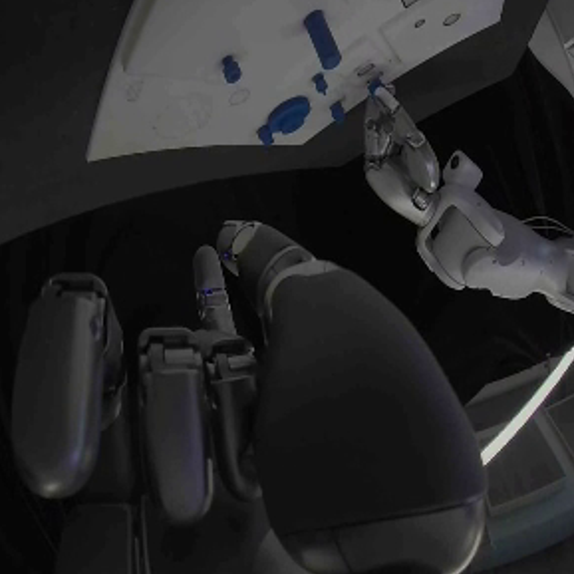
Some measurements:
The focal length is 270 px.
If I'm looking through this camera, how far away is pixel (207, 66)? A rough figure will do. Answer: Around 17 centimeters.
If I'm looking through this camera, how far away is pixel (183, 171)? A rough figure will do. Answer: Around 36 centimeters.
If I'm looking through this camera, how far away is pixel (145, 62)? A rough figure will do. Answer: Around 14 centimeters.
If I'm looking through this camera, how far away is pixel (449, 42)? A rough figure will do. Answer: Around 28 centimeters.
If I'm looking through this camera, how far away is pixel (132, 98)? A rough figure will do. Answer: Around 17 centimeters.
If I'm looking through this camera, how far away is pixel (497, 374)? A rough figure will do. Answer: Around 106 centimeters.
